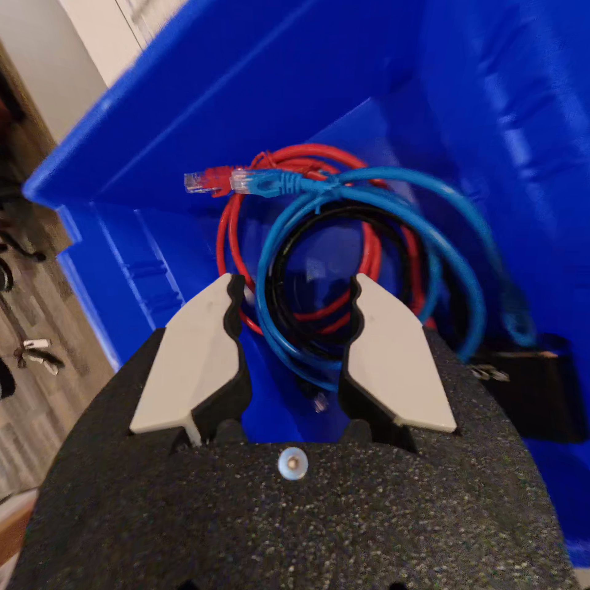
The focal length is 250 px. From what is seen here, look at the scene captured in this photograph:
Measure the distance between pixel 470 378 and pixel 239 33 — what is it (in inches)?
5.65

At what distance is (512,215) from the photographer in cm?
12.1

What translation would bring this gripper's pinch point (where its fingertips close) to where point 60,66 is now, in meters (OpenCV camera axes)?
(-0.210, -0.195, 0.078)

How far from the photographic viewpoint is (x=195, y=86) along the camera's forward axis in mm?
106

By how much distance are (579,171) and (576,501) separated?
0.179 metres

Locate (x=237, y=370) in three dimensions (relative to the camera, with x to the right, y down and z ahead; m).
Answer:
(-0.017, 0.022, 0.073)

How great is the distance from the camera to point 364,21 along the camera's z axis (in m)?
0.108

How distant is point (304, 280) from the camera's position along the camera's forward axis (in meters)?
0.193

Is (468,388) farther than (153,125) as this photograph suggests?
No

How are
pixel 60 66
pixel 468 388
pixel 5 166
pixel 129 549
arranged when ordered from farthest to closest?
pixel 5 166 → pixel 60 66 → pixel 468 388 → pixel 129 549

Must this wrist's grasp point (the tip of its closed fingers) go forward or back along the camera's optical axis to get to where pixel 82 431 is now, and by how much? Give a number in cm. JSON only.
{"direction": "back", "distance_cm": 8.5}

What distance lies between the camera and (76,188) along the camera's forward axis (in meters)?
0.130

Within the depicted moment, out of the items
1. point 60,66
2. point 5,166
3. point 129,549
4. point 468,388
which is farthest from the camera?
point 5,166

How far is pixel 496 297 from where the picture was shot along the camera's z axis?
15.3 centimetres

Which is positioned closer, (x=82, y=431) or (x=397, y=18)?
(x=82, y=431)

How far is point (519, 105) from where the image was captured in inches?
3.64

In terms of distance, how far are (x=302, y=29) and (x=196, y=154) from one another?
0.255 feet

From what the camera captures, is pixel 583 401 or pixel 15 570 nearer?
pixel 15 570

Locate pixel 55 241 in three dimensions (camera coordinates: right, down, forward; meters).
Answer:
(-1.484, -0.328, 1.532)

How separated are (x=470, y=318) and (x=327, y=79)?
0.150 metres

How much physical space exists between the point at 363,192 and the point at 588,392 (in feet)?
0.481

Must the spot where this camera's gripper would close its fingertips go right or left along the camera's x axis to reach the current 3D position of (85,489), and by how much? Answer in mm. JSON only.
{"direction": "left", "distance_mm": 41}

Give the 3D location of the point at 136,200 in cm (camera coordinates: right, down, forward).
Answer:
(-10.2, -6.1, 16.0)

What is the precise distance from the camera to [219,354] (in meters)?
0.079

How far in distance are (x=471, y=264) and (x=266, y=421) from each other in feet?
0.617

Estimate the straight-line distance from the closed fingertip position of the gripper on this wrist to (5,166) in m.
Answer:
2.382

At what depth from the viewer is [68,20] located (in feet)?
0.691
